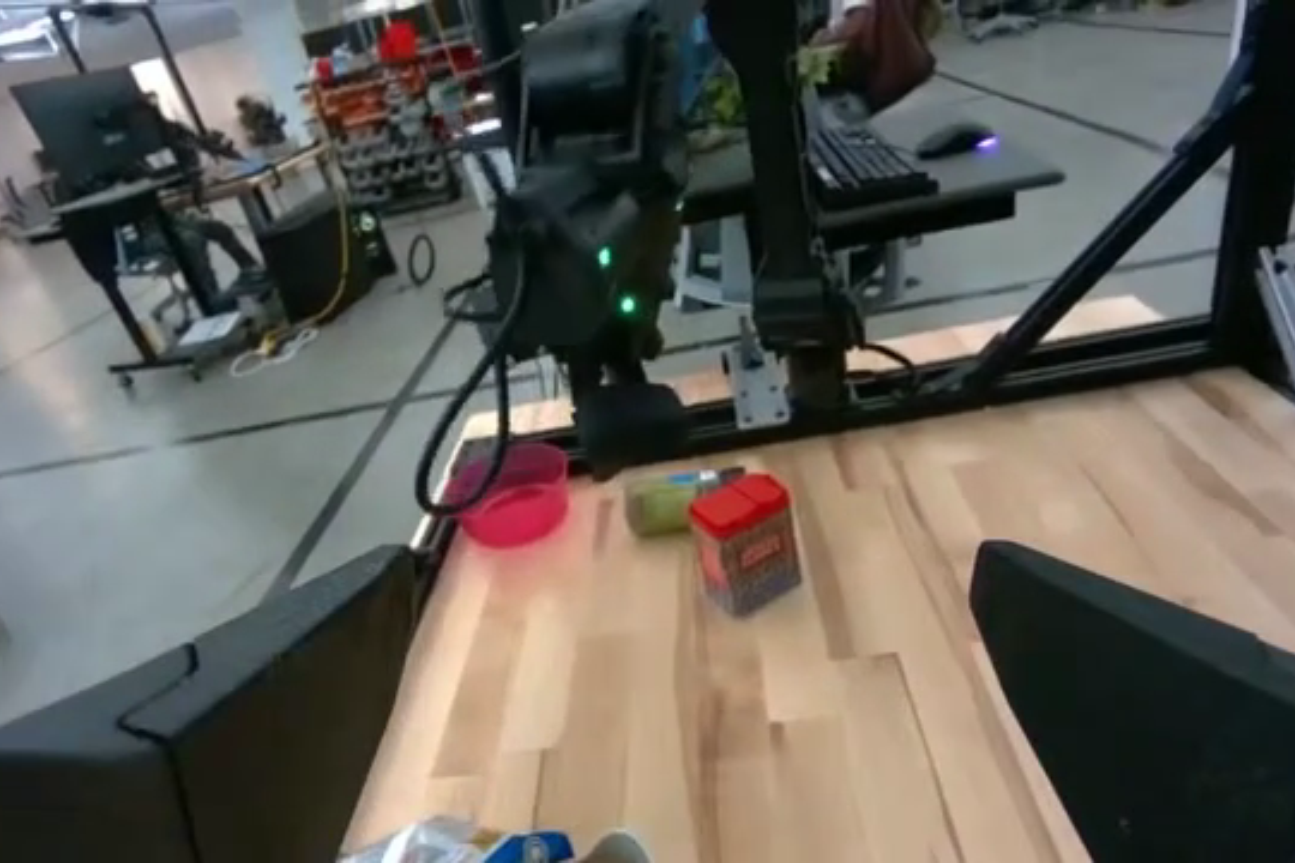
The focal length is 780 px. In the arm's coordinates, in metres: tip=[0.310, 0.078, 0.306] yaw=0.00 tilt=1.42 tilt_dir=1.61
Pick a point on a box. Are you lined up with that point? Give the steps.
Box: at (749, 540)
Going straight down, the gripper lands: below the image
Gap right in the image ~ 0.012 m
Gap up in the image ~ 0.346 m
Image right, in the arm's axes = (cos(yaw), sin(yaw)) = (cos(0.00), sin(0.00)) = (1.000, 0.000)
Image up, in the arm's axes = (-sin(yaw), cos(yaw)) = (0.000, 1.000)
Move = gap right * image right + gap up * image up = 0.012 * (1.000, 0.000) + 0.346 * (0.000, 1.000) = (0.012, 0.346) m
New position = tip + move = (0.310, 0.078) + (0.012, 0.346) = (0.322, 0.424) m
Length of the move = sqrt(0.012**2 + 0.346**2) = 0.346 m
Lined up (within 0.02 m)? 0.346 >= 0.02, so no
